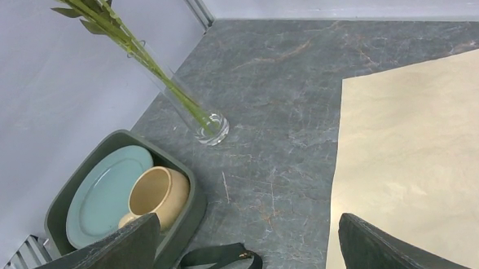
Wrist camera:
In this wrist-cam shot, is the orange-tan paper located at x=425, y=168 on the left or the right side of the fingers?
Right

Would the orange-tan paper located at x=425, y=168 remain out ahead of the end effector after it moves 40 centimeters forward? Yes or no?
No

